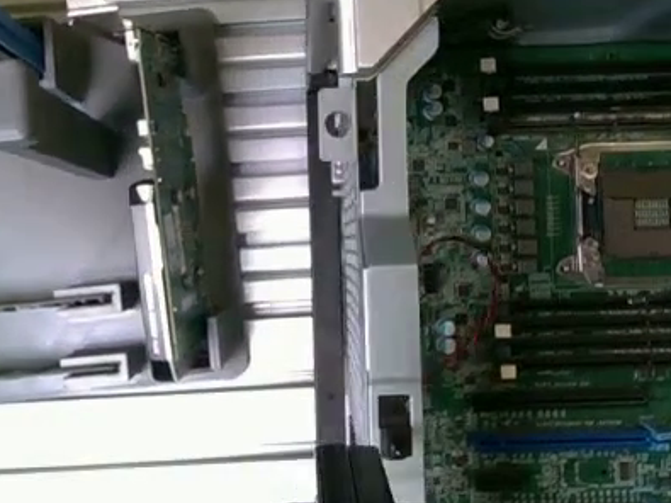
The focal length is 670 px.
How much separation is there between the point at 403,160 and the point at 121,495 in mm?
267

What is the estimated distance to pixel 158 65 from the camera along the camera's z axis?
299mm

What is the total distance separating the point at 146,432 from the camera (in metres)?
0.375

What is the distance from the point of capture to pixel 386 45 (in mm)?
209

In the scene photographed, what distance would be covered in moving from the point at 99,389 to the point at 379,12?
0.888 ft

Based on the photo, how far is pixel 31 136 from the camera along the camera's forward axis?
23.3cm

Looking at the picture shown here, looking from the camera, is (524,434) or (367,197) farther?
(524,434)

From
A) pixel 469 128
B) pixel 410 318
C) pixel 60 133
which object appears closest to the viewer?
pixel 410 318

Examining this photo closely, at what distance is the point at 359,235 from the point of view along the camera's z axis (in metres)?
0.218

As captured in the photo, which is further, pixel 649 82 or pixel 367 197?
pixel 649 82

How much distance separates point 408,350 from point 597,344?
19.3 cm

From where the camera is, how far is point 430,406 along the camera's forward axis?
14.22 inches

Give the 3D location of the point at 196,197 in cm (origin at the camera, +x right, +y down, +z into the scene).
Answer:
(-7.3, -2.8, 34.6)

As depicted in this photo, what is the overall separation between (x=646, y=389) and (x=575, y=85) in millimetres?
165

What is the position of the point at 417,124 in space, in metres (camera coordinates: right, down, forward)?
(0.043, -0.068, 0.359)

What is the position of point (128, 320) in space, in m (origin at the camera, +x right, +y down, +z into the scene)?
(-0.114, 0.038, 0.363)

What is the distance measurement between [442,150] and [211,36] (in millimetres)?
145

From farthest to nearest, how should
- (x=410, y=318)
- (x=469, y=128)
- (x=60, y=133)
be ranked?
(x=469, y=128)
(x=60, y=133)
(x=410, y=318)

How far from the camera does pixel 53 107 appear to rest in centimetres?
26.0

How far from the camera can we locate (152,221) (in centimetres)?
28.9

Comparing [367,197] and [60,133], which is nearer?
[367,197]

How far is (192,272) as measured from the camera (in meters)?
0.326
